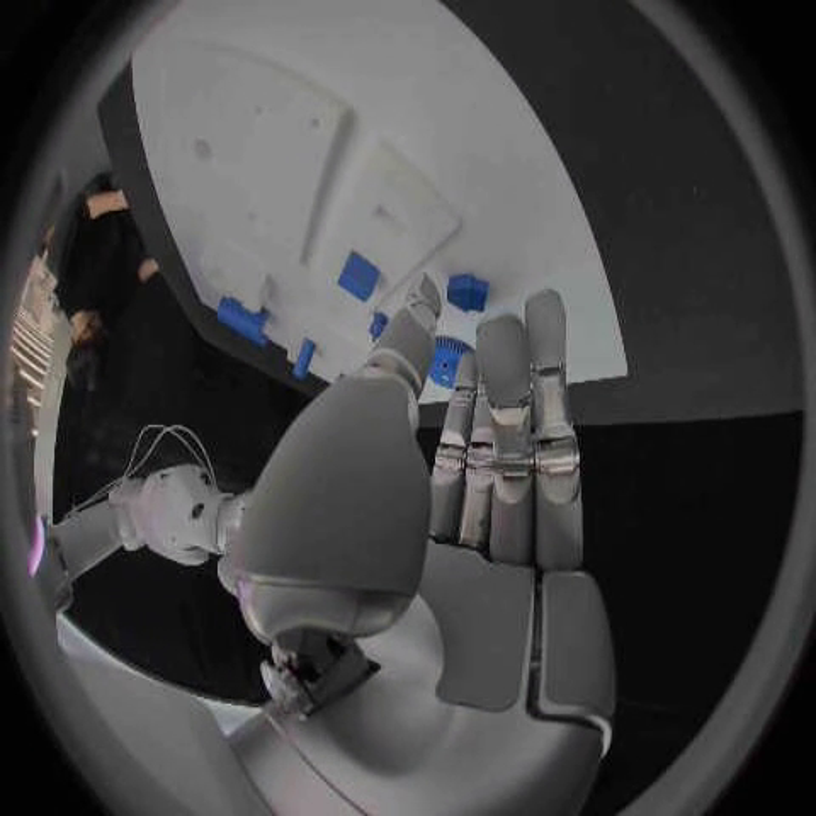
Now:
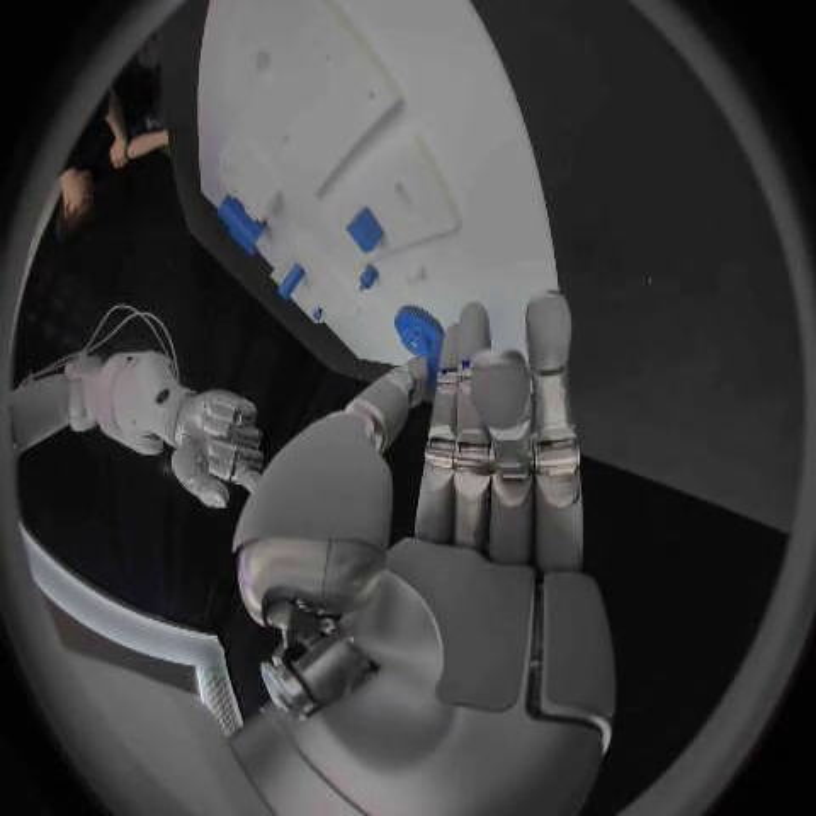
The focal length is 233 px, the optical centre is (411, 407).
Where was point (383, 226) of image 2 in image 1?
[376, 264]
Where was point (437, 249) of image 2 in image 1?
[443, 262]
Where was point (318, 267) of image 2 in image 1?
[326, 334]
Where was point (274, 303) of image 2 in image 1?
[299, 383]
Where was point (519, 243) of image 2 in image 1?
[534, 214]
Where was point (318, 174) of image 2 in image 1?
[295, 238]
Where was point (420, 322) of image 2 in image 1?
[446, 351]
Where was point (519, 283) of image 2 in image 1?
[546, 261]
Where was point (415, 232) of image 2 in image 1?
[413, 253]
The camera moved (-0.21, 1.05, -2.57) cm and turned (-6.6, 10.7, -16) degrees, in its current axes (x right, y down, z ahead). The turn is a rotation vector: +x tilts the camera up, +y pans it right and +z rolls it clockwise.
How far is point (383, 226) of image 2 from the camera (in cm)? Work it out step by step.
Match in image 1: (376, 264)
Lens distortion: too large to triangulate
Depth by eye ≈ 14.3 cm
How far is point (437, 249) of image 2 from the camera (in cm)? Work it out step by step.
Match in image 1: (443, 262)
Lens distortion: too large to triangulate
Depth by eye ≈ 14.8 cm
